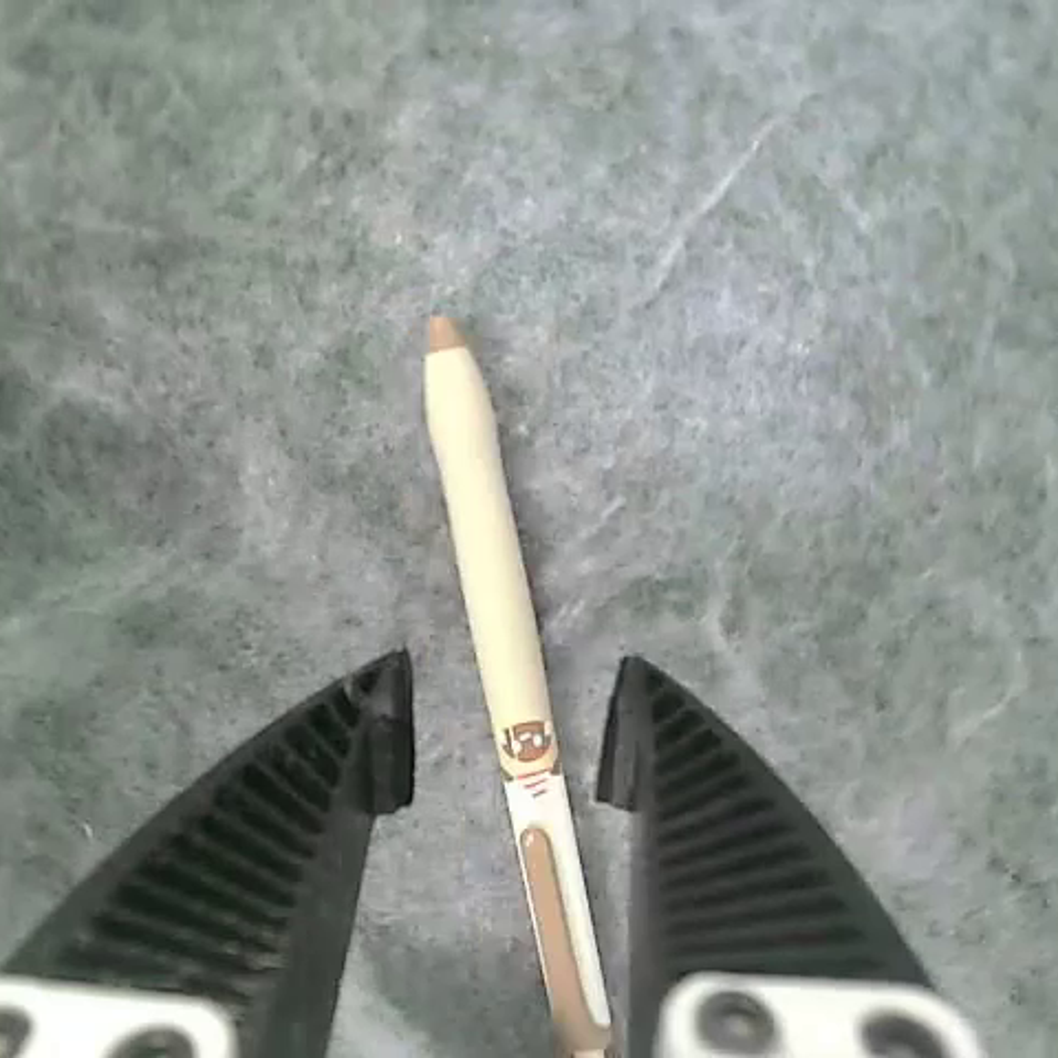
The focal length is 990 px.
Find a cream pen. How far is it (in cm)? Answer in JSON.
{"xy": [472, 488], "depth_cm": 16.3}
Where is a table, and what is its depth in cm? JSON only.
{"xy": [880, 331], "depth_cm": 16.8}
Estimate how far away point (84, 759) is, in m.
0.177
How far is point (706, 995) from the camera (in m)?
0.076
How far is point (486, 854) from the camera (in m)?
0.180
